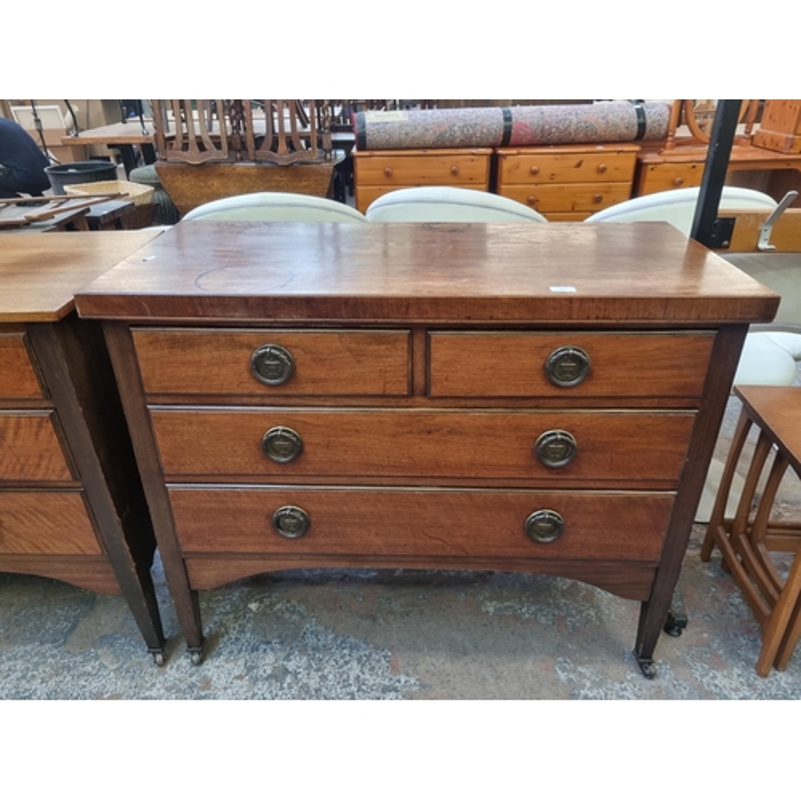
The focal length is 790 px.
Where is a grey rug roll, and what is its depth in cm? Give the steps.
Pixel: (513, 125)
Opposite edges: (356, 132), (667, 119)
Apparent span = sqrt((667 - 356)^2 + (132 - 119)^2) = 311 px
Actual span: about 146.8 cm
Distance = focal length * actual span / apparent span = 790 * 146.8 / 311 = 372.9 cm
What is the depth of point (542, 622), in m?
1.94
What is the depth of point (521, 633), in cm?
191.7
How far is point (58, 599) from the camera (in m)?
2.02
